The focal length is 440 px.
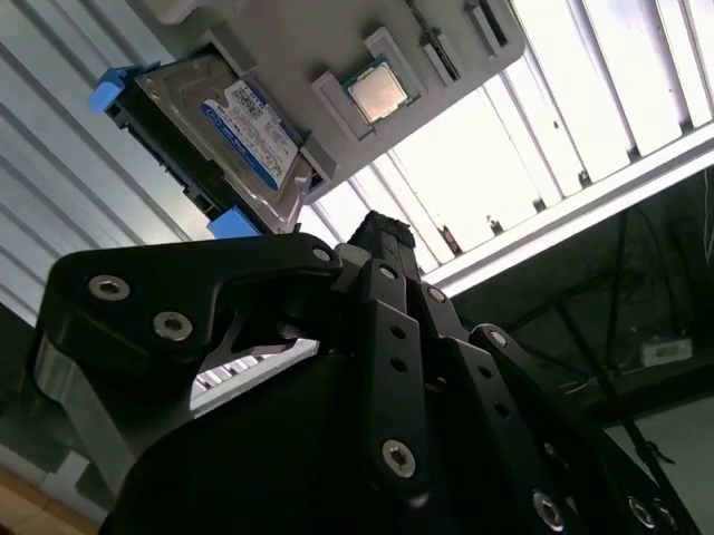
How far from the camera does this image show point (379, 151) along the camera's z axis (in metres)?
0.349

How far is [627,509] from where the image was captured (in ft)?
0.261

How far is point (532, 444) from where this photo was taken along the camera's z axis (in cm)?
8.1

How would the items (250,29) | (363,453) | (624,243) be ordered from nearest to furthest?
1. (363,453)
2. (250,29)
3. (624,243)

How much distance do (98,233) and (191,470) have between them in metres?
0.414

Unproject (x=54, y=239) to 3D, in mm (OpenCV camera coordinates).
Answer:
(-283, -24, 411)

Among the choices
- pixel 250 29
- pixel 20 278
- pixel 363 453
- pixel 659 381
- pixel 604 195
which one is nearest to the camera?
pixel 363 453

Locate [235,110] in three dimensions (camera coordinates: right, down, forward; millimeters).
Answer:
(-71, -91, 261)

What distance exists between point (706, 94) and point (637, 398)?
5.150 feet

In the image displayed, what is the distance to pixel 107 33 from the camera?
32.0 centimetres

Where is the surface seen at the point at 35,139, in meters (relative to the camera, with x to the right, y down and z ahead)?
(-0.266, -0.103, 0.362)

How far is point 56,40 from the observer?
1.061 feet

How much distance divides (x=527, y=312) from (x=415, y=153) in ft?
3.983

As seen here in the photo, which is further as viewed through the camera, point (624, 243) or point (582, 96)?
point (624, 243)

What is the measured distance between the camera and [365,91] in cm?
31.5

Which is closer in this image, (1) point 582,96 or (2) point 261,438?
(2) point 261,438

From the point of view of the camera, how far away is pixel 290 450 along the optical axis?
68mm

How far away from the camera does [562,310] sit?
1.396 meters

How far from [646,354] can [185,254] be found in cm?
174.9

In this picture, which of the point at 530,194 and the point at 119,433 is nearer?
the point at 119,433

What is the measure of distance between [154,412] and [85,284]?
24 mm

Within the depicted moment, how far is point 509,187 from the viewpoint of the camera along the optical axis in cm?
37.0

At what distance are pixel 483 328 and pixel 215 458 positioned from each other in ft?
0.276
